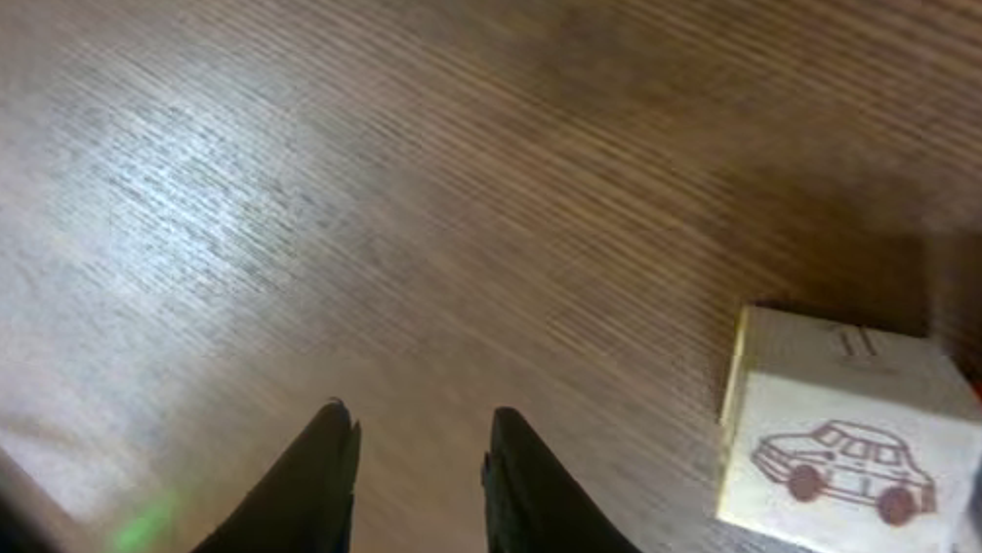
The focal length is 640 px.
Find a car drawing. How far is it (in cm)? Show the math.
Pixel: (848, 462)
Endpoints: (839, 499), (859, 424)
Size in pixels = sqrt((859 - 839)^2 + (499 - 424)^2) = 78 px
True size: about 1.3 cm
Depth = focal length * true size / size in pixels = 640 * 1.3 / 78 = 10.7 cm
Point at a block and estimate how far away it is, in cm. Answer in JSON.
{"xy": [854, 413], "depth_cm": 9.7}
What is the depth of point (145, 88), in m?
0.18
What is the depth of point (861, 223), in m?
0.11
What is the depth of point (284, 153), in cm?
16.5
